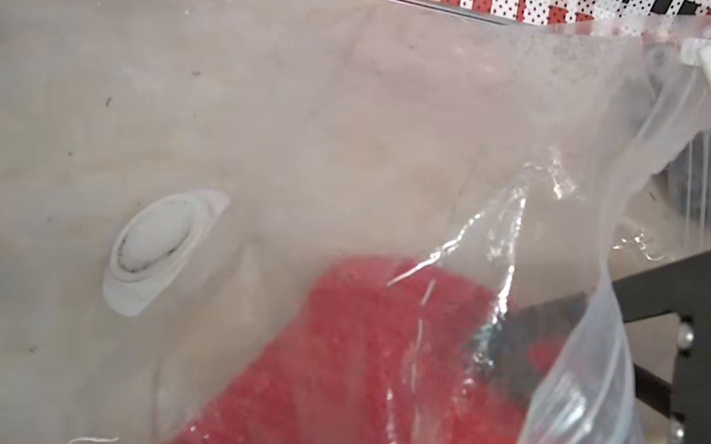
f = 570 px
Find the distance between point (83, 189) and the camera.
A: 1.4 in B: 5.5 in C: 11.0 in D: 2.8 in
C: 11.0 in

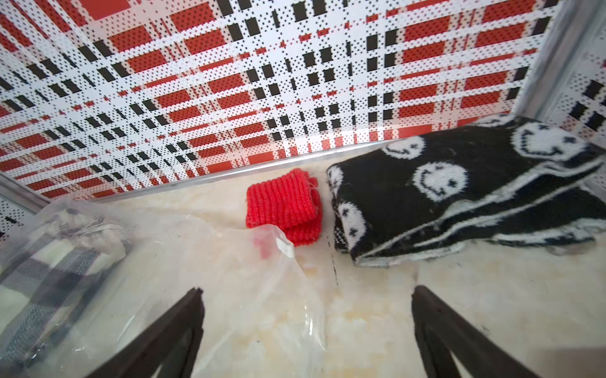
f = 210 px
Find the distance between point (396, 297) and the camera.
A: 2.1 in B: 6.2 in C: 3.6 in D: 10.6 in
D: 10.6 in

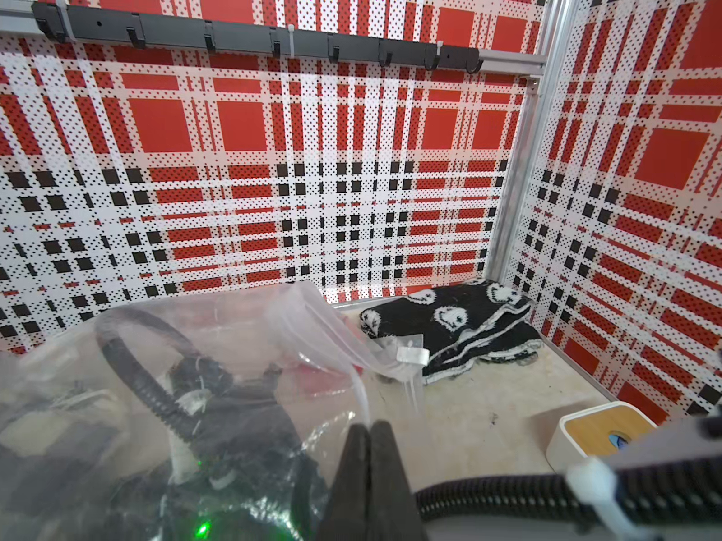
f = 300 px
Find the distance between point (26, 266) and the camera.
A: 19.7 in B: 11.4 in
A: 19.7 in

